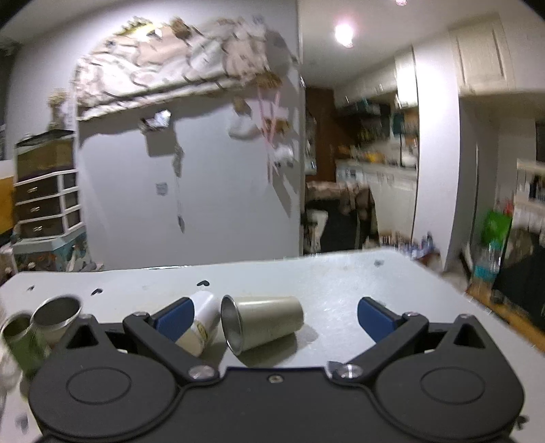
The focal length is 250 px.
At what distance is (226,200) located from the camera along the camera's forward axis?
3.840 ft

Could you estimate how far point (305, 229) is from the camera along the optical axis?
1346 millimetres

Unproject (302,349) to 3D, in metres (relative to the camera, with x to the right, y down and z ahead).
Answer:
(0.035, 0.162, 0.337)

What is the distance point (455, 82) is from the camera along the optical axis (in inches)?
43.26

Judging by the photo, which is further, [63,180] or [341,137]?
[341,137]

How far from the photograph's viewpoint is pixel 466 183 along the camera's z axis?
131.8cm

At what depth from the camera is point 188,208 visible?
3.759 feet

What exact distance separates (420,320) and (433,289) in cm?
48.4

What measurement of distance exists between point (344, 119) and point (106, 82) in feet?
9.965

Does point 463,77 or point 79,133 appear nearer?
point 79,133

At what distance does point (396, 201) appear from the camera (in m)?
2.013

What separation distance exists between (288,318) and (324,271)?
253 mm

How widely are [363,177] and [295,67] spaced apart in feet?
5.695

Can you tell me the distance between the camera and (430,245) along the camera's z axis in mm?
1600

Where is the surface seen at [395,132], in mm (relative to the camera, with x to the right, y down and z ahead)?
(1350, -1197, 2510)

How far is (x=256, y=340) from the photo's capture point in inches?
12.29

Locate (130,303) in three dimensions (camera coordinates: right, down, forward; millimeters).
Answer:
(-292, 133, 430)

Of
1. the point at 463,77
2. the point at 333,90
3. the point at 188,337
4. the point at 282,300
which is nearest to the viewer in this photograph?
the point at 188,337

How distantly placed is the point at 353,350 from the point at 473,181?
167.2cm

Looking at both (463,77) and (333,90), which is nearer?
(463,77)

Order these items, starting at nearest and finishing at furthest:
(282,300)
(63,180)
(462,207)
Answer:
(282,300) < (63,180) < (462,207)

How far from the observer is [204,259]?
1.229 m

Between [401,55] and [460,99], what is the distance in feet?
2.569
